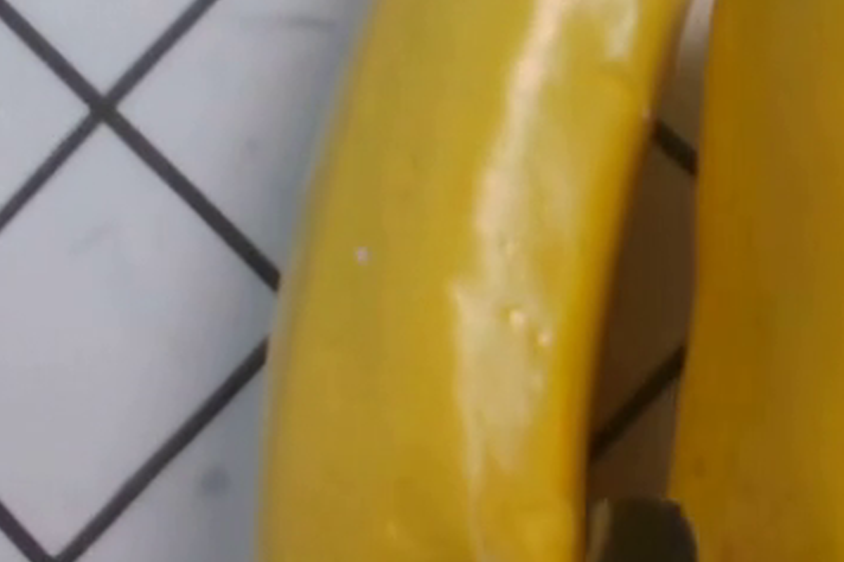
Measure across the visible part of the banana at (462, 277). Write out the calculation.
Actual size ~ 3.3 cm
Endpoints: (301, 245), (603, 305)
Size in the image = sqrt((603 - 301)**2 + (305 - 245)**2) = 308 px
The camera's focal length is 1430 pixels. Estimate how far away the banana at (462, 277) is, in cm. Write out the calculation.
Distance from the camera = focal length * actual size / size in the image = 1430 * 3.3 / 308 = 15.3 cm
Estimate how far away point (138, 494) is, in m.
0.190
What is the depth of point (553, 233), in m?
0.144
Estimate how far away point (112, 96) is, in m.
0.195
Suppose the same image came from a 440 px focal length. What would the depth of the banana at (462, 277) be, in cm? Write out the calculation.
Distance from the camera = focal length * actual size / size in the image = 440 * 3.3 / 308 = 4.7 cm
